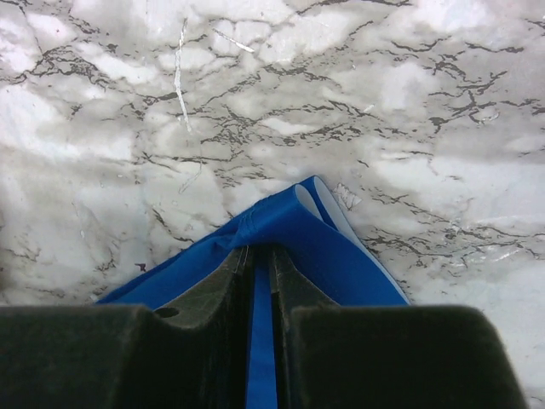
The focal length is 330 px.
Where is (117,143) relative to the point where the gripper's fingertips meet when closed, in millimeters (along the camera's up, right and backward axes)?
(49, -68, -7)

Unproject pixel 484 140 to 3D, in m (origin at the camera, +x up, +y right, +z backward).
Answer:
(0.023, 0.073, -0.115)

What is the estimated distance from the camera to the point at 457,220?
0.416ft

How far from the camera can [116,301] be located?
189 millimetres

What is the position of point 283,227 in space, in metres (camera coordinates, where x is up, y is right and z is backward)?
(-0.008, 0.003, -0.131)

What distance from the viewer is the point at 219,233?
15.5 centimetres

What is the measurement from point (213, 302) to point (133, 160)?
103 mm

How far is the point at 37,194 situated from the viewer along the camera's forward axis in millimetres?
181

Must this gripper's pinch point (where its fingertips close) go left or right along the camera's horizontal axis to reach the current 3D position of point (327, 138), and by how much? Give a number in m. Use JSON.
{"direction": "right", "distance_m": 0.026}

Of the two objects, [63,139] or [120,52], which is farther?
[63,139]

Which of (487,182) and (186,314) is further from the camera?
(487,182)

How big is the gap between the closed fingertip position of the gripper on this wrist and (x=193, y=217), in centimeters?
3.7

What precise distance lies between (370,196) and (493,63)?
0.195 feet

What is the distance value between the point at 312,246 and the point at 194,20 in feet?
0.328

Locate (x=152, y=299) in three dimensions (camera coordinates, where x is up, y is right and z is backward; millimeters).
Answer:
(-50, -66, -178)

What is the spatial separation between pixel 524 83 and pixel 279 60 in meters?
0.083

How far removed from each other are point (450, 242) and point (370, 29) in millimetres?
85

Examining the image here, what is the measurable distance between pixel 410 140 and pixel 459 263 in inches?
2.12

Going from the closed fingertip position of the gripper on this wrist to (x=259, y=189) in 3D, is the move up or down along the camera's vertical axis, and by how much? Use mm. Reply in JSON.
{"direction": "up", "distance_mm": 27}

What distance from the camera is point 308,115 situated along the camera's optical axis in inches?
5.06

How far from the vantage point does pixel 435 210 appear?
128 millimetres

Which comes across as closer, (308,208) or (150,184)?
(308,208)

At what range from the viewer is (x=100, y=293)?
194 millimetres

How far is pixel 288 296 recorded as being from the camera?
84mm

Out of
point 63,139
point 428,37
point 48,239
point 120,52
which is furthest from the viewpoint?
point 48,239

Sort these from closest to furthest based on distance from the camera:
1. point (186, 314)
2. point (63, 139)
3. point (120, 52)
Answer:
point (186, 314) → point (120, 52) → point (63, 139)

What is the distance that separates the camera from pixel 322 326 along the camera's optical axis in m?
0.032
